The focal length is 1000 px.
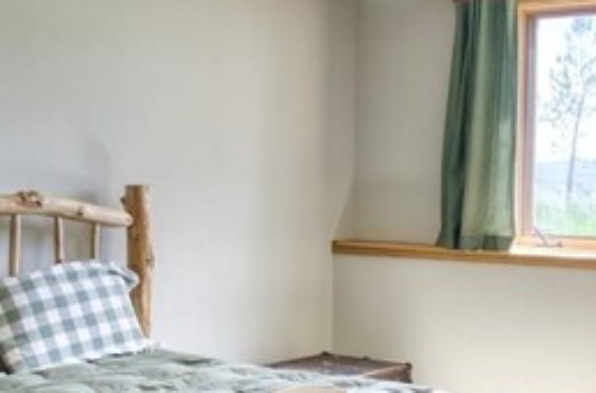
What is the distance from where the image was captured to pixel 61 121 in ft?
13.4

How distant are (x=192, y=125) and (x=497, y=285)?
1.63m

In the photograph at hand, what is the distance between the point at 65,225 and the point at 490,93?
209 cm

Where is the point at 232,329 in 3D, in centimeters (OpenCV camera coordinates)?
(-32, 64, 481)

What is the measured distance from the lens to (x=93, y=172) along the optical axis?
4.21m

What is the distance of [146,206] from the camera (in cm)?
420

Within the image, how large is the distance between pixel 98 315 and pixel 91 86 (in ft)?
3.20

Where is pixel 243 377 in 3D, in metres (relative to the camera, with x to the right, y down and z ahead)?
(-0.19, 0.62, 3.40)

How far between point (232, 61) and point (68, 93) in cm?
95

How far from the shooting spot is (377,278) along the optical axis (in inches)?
206

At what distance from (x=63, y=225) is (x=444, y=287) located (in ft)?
6.37

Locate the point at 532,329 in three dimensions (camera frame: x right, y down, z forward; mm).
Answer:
(1108, 628, 4679)

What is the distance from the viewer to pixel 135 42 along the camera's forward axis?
4.35 m

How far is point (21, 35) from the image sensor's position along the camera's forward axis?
3928 mm

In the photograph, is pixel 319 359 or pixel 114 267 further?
pixel 319 359

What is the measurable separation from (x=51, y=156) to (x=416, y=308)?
6.68ft

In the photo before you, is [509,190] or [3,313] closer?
[3,313]

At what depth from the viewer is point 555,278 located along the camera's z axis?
4.61 meters

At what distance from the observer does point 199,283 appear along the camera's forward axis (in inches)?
183

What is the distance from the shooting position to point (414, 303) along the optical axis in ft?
16.7

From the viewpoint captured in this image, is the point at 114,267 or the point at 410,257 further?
the point at 410,257
